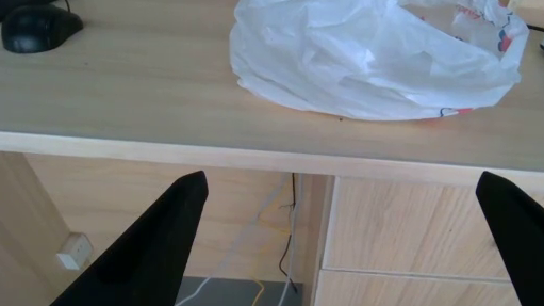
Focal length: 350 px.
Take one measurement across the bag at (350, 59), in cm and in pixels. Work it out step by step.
Real size ≈ 26.4 cm
Endpoints: (230, 59), (521, 59)
Size in pixels = 521 − 230 = 291 px
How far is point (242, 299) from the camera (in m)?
1.16
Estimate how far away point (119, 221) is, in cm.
100.8
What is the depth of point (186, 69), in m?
0.36
